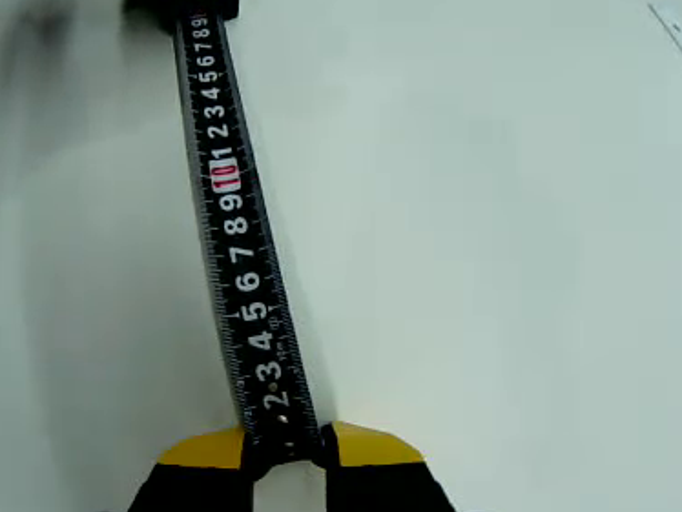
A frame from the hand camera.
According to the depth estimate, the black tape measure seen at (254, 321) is 12 cm from the camera.
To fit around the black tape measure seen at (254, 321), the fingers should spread 2 cm.
